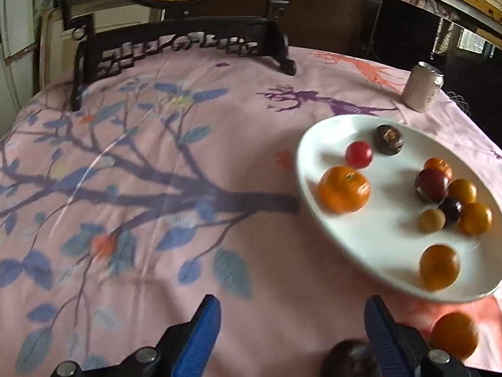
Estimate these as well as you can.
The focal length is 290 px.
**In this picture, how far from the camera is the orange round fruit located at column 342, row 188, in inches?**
Approximately 9.4 inches.

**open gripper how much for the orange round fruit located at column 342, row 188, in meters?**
Approximately 0.043 meters.

